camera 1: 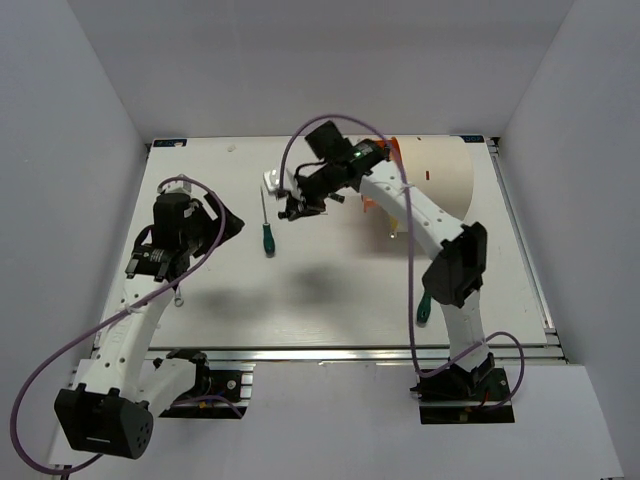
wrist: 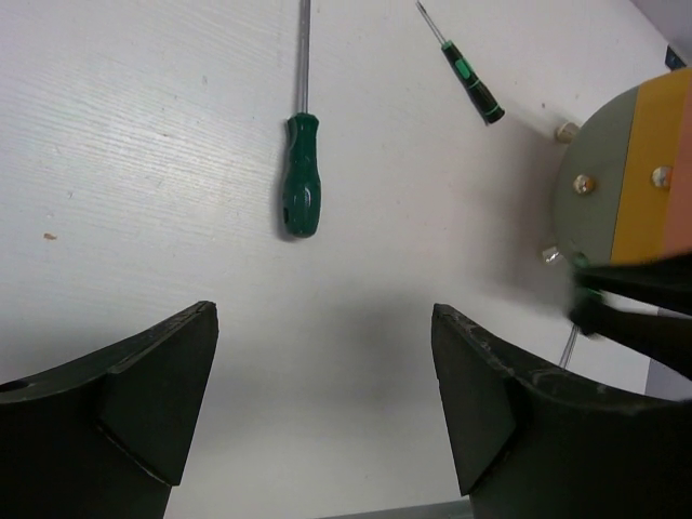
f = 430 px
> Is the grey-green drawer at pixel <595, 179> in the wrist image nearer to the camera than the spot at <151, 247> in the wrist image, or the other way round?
The spot at <151, 247> in the wrist image.
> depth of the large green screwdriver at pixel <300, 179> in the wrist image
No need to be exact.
The large green screwdriver at pixel <300, 179> in the wrist image sits about 33 centimetres away.
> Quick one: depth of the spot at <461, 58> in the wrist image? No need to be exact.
Looks like 43 centimetres.
